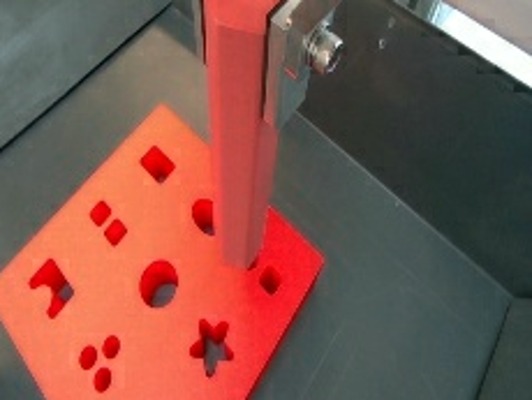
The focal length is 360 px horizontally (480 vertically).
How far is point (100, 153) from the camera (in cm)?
45.6
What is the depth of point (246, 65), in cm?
12.6
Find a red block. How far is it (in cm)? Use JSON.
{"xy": [86, 306], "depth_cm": 32.5}
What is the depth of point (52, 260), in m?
0.347
